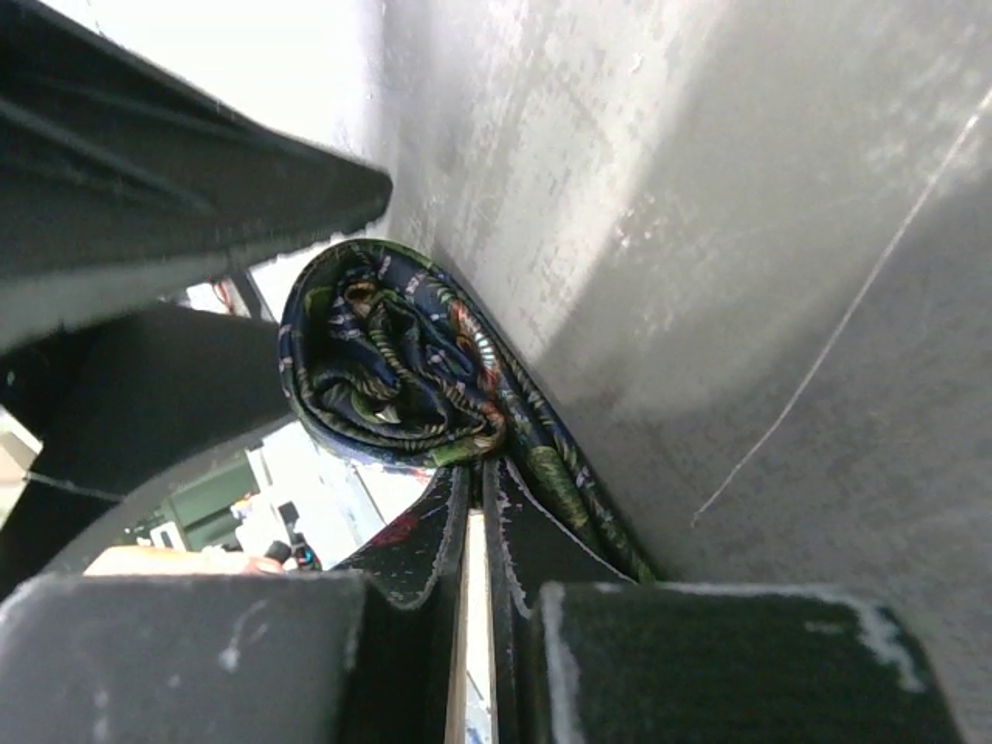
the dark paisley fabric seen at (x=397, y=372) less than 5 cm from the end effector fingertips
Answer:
Yes
